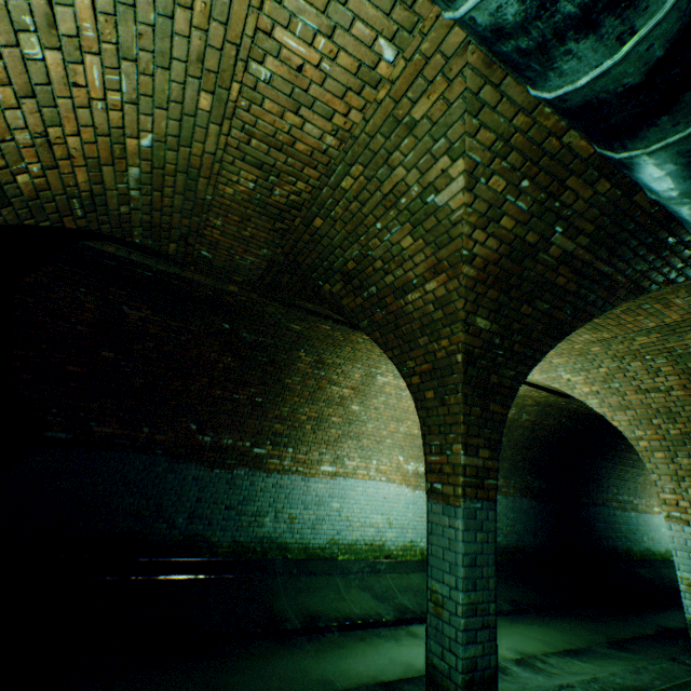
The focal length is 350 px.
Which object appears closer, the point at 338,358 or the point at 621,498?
the point at 338,358

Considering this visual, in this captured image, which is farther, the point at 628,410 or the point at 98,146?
the point at 628,410

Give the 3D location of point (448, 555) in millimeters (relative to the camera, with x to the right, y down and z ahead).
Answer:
(928, 1890, 3109)

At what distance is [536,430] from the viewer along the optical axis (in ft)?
34.5

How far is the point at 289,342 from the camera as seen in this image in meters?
6.71

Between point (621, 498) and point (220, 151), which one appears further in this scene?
point (621, 498)

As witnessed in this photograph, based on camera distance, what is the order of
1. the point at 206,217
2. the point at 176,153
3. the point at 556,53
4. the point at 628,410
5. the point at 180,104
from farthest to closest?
the point at 628,410 > the point at 206,217 > the point at 176,153 > the point at 180,104 > the point at 556,53

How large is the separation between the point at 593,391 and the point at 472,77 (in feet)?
20.2

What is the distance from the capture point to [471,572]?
9.86ft

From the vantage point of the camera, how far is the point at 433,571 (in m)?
3.21

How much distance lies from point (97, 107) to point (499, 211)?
2957 mm

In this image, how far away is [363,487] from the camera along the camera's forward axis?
26.7 ft

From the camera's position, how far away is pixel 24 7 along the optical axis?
5.55 feet

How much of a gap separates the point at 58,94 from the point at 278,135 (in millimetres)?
1370

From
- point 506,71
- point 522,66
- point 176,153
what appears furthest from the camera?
point 176,153

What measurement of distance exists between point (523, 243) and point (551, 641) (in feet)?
24.5

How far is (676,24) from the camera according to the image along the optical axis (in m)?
1.10

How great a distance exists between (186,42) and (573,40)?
2.12 metres

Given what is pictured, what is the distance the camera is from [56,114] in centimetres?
224

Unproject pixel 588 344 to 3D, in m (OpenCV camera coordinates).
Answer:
(3.96, -0.01, 5.61)

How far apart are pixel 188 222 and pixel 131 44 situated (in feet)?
6.14

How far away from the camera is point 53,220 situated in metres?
3.07

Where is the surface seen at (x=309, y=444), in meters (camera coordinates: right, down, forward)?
(-0.81, 2.21, 7.72)
